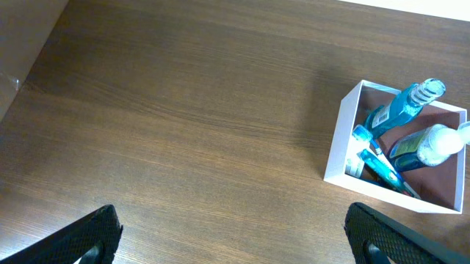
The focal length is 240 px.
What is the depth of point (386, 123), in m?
0.433
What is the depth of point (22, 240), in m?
0.448
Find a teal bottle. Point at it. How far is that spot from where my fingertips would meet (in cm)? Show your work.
Where the fingertips would meet: at (234, 216), depth ≈ 9.5 cm
Teal bottle: at (393, 114), depth ≈ 40.8 cm
Ahead = object depth − fingertip depth = 40.8 − 9.5 = 31.3 cm
Right of the fingertips ≈ 27.2 cm
Down from the fingertips ≈ -6.5 cm
Total distance = √(ahead² + right² + down²) = √(31.3² + 27.2² + (-6.5)²) = 42.0 cm
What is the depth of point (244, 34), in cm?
59.3
